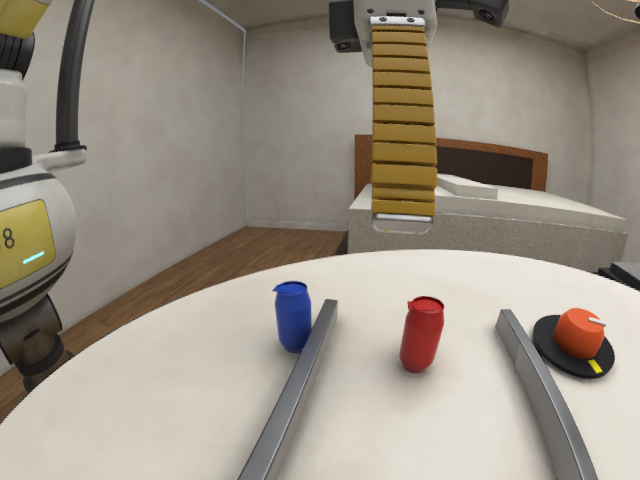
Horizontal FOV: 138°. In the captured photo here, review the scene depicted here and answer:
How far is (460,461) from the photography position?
0.125 meters

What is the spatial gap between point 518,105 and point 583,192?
1570mm

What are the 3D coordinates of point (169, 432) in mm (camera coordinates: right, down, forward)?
(-120, 154, 149)

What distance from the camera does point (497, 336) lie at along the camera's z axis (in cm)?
25.6

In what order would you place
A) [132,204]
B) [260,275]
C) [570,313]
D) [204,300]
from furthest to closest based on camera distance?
1. [132,204]
2. [260,275]
3. [204,300]
4. [570,313]

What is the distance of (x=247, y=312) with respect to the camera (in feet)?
1.094

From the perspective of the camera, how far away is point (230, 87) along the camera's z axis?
2.902 meters

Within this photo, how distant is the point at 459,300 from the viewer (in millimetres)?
345

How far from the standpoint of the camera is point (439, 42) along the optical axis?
2380mm

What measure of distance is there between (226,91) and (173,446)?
3533 mm

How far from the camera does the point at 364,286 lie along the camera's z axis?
1.322ft

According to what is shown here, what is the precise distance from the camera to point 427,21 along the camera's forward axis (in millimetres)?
110

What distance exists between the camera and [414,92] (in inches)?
4.47

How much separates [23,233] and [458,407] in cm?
49.7

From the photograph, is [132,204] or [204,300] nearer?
[204,300]

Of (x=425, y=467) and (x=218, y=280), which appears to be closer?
(x=425, y=467)

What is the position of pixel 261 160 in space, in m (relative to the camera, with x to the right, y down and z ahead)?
(-0.778, -1.058, 3.380)

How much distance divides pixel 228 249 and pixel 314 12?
122.90 inches

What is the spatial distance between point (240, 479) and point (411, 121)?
0.705ft

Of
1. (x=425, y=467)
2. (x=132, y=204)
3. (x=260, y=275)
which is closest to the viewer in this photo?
(x=425, y=467)

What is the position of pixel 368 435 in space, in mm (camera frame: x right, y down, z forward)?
(37, 148, 162)

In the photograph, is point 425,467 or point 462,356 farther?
point 462,356

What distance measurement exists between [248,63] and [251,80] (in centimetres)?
27.7
